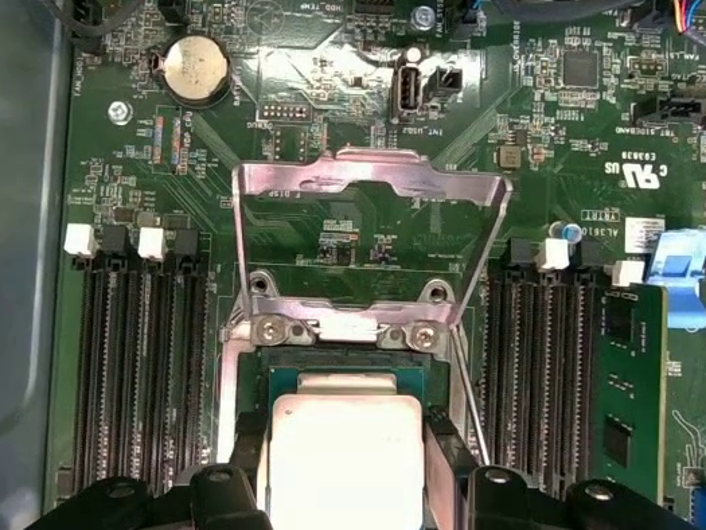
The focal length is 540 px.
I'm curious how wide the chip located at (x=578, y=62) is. approx. 1.1 cm
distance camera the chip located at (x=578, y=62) approx. 17.1 cm
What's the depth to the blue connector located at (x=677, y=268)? approx. 16.5 cm
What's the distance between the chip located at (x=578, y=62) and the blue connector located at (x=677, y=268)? approx. 7.2 cm
